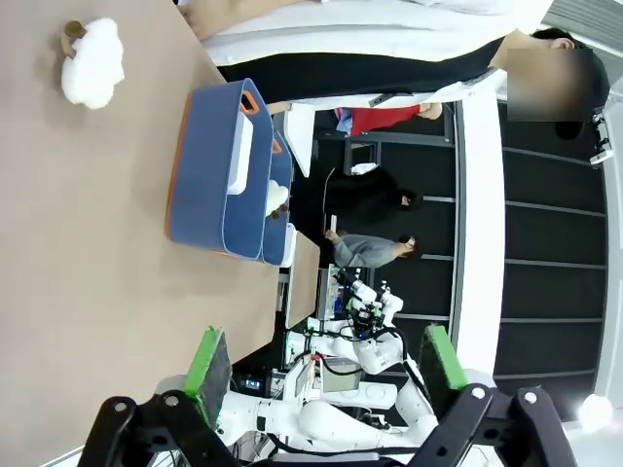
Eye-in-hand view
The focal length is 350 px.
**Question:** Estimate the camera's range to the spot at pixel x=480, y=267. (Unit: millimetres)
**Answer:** The spot at pixel x=480, y=267 sits about 3975 mm away.

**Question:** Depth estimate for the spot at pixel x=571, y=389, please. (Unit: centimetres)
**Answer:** Around 367 cm.

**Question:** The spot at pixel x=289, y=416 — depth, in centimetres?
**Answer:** The camera is 93 cm from the spot at pixel x=289, y=416.

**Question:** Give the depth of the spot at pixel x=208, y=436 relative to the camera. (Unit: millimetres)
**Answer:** 77 mm.

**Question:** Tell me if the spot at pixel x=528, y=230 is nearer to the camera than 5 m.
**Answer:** yes

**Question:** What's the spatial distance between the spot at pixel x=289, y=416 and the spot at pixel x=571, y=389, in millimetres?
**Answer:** About 4905 mm, straight-line.

